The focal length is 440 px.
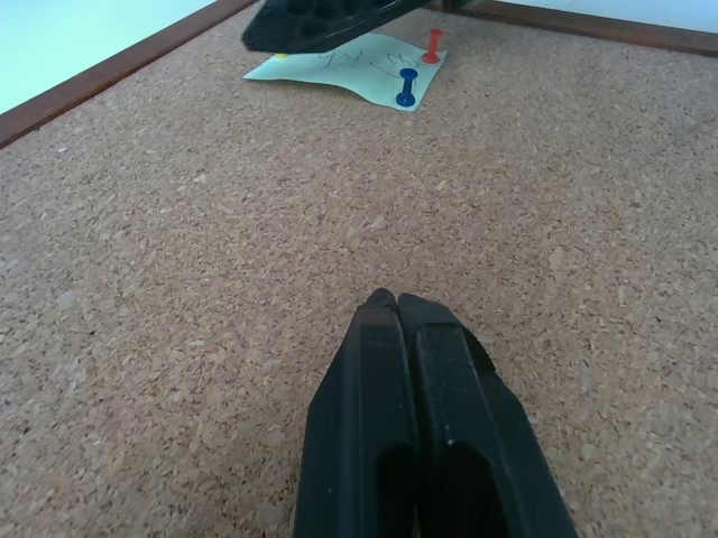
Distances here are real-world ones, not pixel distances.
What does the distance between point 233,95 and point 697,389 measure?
0.577 feet

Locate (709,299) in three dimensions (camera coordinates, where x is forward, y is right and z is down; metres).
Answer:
(0.106, 0.085, 0.007)

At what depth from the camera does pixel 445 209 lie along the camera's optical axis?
0.425 ft

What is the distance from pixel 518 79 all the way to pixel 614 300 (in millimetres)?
109

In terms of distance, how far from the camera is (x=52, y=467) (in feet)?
0.286

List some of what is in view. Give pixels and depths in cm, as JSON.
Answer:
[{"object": "red pin", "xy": [432, 46], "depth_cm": 18.8}, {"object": "blue pin", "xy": [406, 86], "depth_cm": 17.0}]

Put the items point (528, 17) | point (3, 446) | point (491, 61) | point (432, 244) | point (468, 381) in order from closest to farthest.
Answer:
point (468, 381) < point (3, 446) < point (432, 244) < point (491, 61) < point (528, 17)

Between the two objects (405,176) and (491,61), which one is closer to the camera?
(405,176)

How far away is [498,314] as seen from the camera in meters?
0.106

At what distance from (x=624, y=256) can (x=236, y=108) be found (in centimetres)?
14.2

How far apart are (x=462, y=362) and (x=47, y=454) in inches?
3.35

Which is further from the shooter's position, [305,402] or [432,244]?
[432,244]

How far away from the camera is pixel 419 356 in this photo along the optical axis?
0.075 m

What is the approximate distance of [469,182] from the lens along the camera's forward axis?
0.449ft

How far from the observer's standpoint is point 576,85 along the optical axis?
0.171m

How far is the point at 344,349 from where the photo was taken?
82 mm

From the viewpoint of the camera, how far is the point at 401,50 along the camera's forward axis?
0.190 m

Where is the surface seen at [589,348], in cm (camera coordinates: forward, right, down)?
(9.9, 5.2, 1.7)
